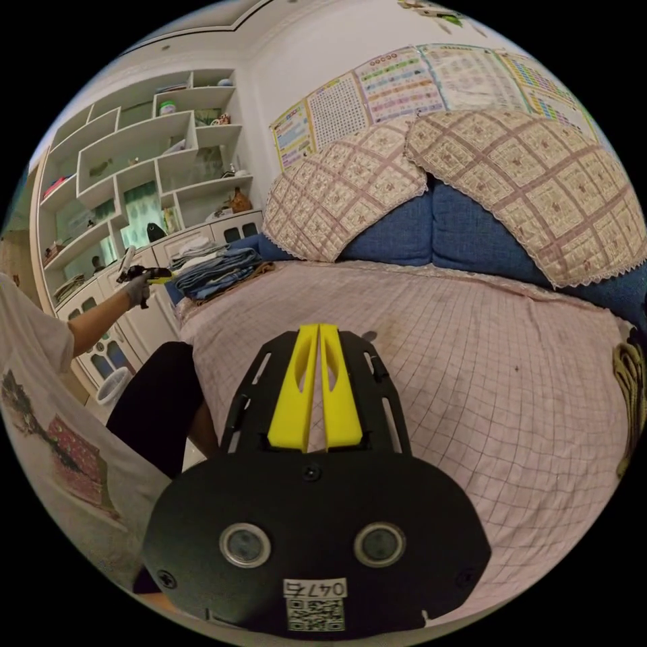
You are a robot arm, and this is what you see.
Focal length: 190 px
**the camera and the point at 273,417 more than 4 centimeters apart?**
Yes

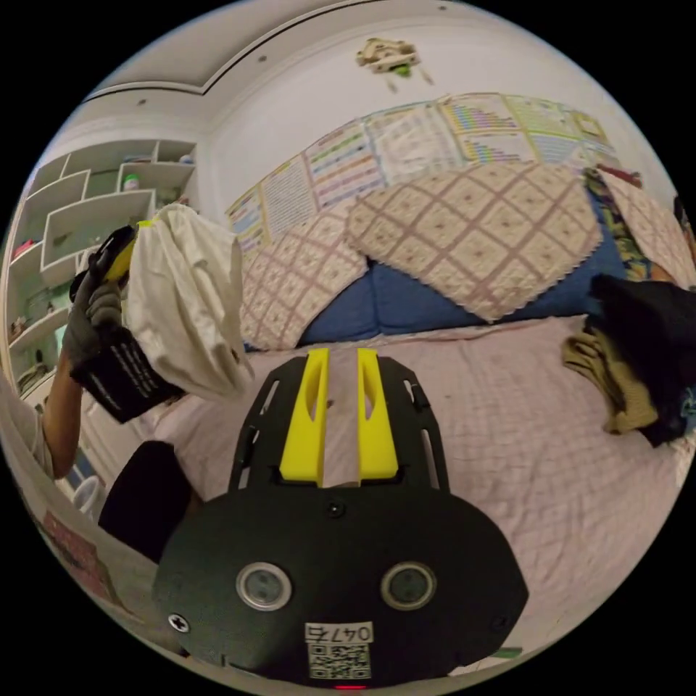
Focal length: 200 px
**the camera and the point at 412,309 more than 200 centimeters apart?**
No

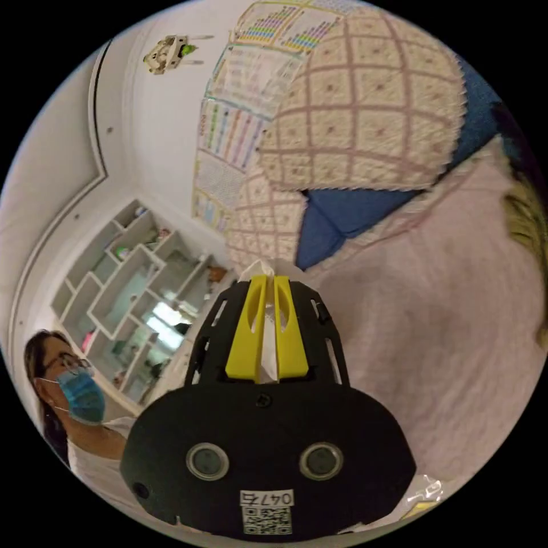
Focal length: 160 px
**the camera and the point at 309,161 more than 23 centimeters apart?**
Yes

